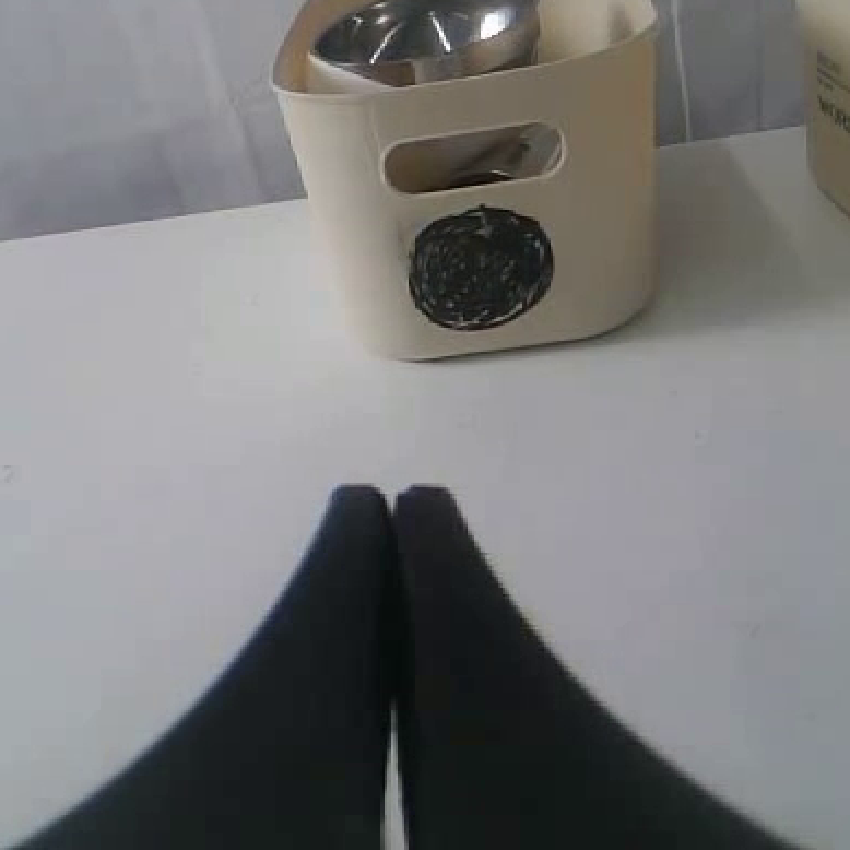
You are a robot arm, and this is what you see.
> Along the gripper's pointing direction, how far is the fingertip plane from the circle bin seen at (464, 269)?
0.357 meters
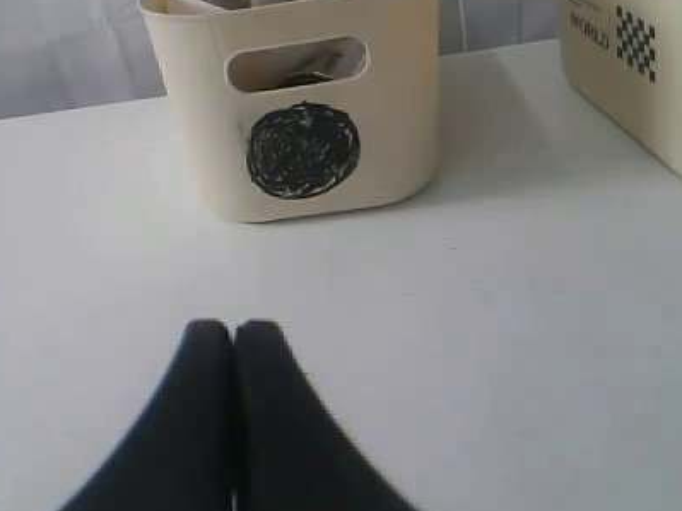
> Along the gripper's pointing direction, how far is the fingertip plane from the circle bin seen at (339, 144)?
0.355 meters
